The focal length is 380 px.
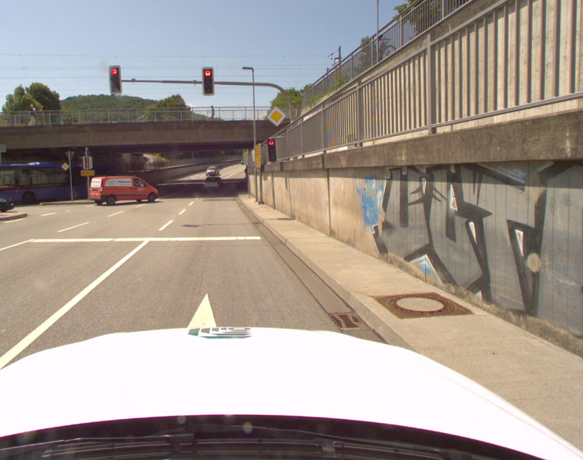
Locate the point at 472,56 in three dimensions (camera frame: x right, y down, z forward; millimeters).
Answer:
(1790, -1768, 4178)

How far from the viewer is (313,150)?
1094cm

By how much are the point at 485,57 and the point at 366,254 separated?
3883mm

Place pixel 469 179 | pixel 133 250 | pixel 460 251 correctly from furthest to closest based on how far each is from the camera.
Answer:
pixel 133 250
pixel 460 251
pixel 469 179

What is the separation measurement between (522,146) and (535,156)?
0.14 m

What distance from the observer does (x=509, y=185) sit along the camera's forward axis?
391cm

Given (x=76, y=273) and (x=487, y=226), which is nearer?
(x=487, y=226)

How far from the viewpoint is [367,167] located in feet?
23.2

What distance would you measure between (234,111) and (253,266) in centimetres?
2849

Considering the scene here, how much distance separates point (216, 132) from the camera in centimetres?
3503

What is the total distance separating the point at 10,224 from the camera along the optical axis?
13446mm

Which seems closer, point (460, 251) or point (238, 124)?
point (460, 251)

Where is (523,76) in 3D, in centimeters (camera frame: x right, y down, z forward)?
(194, -133, 365)

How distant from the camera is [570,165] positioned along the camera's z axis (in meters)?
3.32

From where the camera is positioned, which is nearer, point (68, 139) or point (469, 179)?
point (469, 179)

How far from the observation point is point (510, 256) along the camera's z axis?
158 inches

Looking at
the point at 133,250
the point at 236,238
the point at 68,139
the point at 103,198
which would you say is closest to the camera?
the point at 133,250

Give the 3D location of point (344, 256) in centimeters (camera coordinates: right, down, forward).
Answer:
(83, 43, 710)

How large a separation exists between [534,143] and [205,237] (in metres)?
8.19

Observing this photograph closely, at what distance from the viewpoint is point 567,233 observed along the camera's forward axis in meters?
3.41

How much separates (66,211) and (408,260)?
19.7 metres

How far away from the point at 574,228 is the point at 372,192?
374cm

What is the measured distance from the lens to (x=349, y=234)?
27.5 feet
